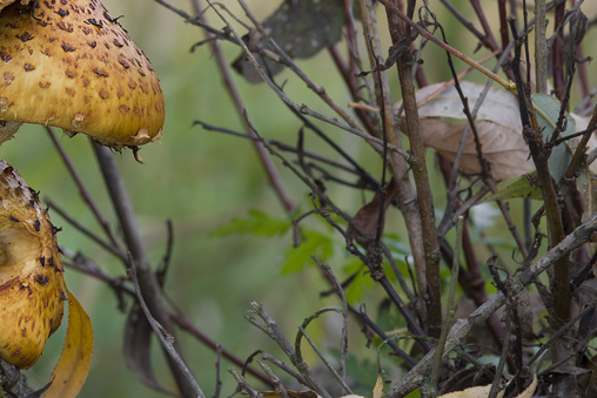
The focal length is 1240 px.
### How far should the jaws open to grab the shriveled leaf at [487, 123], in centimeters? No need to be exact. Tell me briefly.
The width across the shriveled leaf at [487, 123] works out to 3 cm.

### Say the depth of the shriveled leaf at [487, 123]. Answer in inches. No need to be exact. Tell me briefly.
The shriveled leaf at [487, 123] lies at roughly 17 in from the camera.

